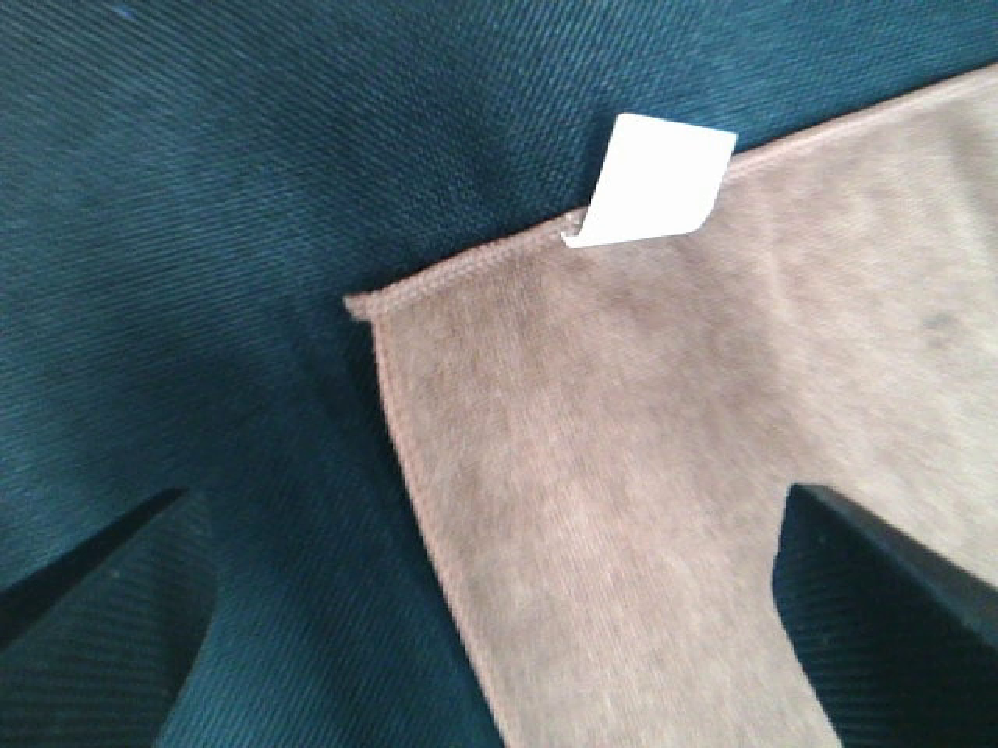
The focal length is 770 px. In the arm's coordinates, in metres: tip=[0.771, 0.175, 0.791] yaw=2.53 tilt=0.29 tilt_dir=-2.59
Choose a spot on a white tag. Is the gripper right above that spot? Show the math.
White tag: pixel (663, 167)
Spot straight below the gripper: (461, 453)
Offset right in the picture ~ 0.043 m
Offset up in the picture ~ 0.064 m
Picture right, in the arm's axes = (cos(yaw), sin(yaw)) = (cos(2.53), sin(2.53)) = (-0.819, 0.574)
Picture up, in the arm's axes = (-sin(yaw), cos(yaw)) = (-0.574, -0.819)
Move = offset right * picture right + offset up * picture up = 0.043 * (-0.819, 0.574) + 0.064 * (-0.574, -0.819) = (-0.072, -0.028) m
Target = tip + move = (0.771, 0.175) + (-0.072, -0.028) = (0.699, 0.147) m
Length of the move = sqrt((-0.072)**2 + (-0.028)**2) = 0.077 m
Lined up (within 0.02 m)? 0.077 >= 0.02, so no
